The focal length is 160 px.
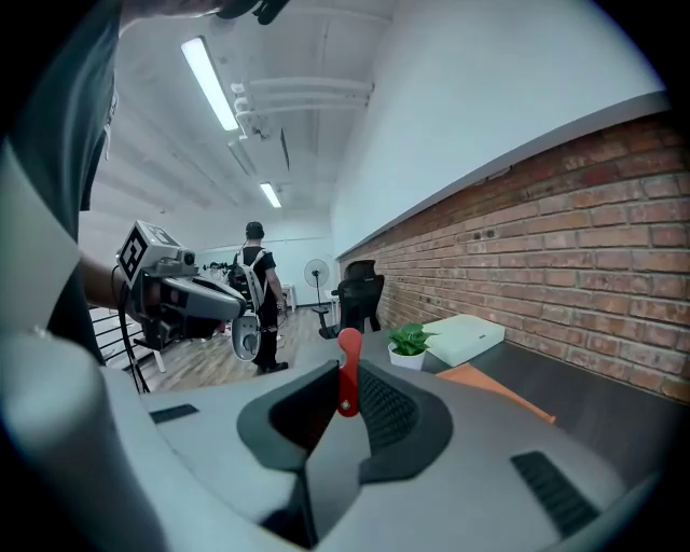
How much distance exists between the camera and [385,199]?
4.021 ft

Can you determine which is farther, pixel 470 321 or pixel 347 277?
pixel 347 277

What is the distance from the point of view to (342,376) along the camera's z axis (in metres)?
0.105

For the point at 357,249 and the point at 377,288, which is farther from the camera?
the point at 357,249

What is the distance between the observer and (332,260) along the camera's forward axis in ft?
15.603

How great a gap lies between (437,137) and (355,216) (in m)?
1.639

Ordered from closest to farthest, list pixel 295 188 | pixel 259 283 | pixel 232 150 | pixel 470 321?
pixel 470 321
pixel 259 283
pixel 232 150
pixel 295 188

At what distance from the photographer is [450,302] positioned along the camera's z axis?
0.838 m

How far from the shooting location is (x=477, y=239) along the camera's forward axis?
24.73 inches

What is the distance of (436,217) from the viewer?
0.885m

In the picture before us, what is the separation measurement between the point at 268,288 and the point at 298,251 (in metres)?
3.276

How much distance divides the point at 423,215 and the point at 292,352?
2255 millimetres

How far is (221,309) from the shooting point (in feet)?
0.522

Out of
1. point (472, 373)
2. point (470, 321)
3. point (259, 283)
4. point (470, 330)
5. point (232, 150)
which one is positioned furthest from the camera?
point (232, 150)

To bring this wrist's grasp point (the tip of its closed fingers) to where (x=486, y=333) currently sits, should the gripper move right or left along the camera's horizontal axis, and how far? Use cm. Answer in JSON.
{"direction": "right", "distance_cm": 54.3}

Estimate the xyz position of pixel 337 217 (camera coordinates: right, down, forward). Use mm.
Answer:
(-181, -1405, 3535)

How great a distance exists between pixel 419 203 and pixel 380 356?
821mm

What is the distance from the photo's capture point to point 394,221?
3.943 ft

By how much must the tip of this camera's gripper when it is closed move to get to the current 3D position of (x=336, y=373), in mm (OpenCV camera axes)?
(1, 11, -5)

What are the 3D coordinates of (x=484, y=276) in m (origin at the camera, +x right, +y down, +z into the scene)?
(0.628, -0.013, 0.608)

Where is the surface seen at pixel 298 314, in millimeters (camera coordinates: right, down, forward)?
(-1255, 915, 4125)

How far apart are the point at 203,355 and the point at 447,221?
134.48 inches

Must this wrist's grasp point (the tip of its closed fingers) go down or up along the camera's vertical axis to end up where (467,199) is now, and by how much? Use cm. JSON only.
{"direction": "up", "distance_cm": 44.1}

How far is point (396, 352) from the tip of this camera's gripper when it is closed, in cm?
42.3

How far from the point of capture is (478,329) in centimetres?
53.9

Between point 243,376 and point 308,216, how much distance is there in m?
4.323

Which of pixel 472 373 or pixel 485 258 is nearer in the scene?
pixel 472 373
